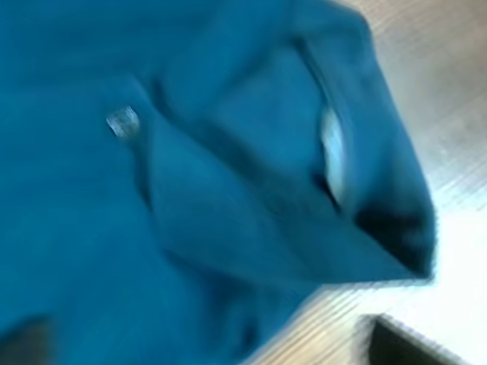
Question: What's the range from the camera to the blue garment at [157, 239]?
Answer: 23cm

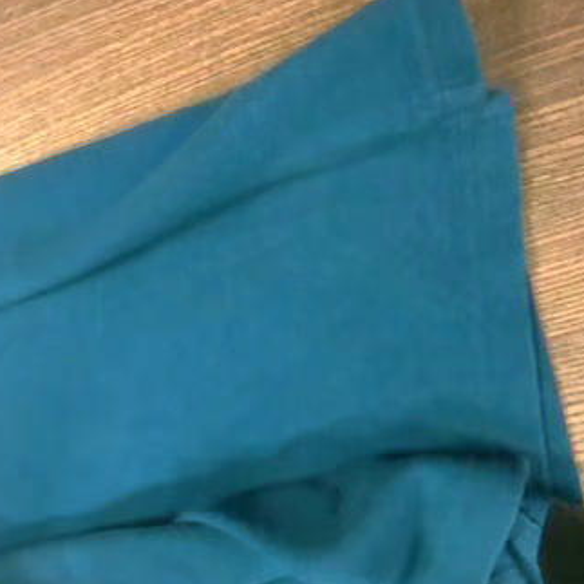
Question: What's the range from the camera to the blue garment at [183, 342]?
Answer: 27cm

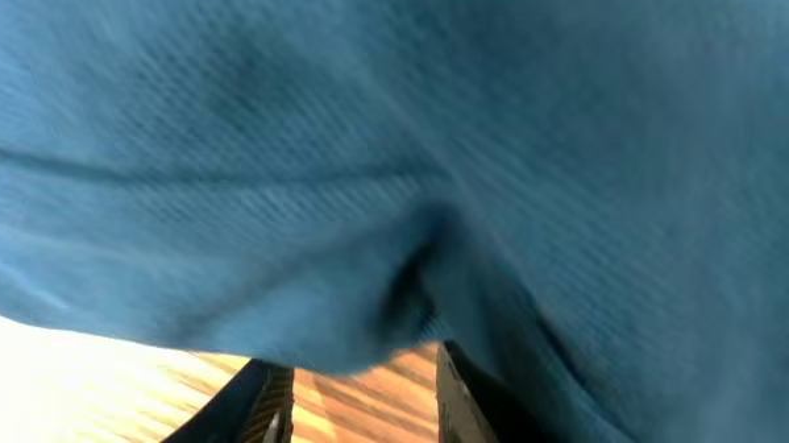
Question: What's the range from the camera to the blue garment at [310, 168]?
Answer: 8cm

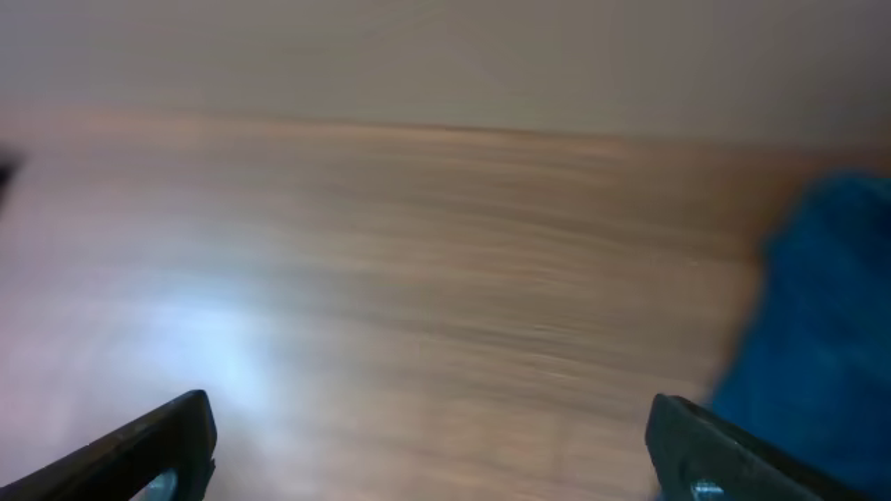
Question: What's the range from the camera to the blue garment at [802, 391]?
Answer: 35cm

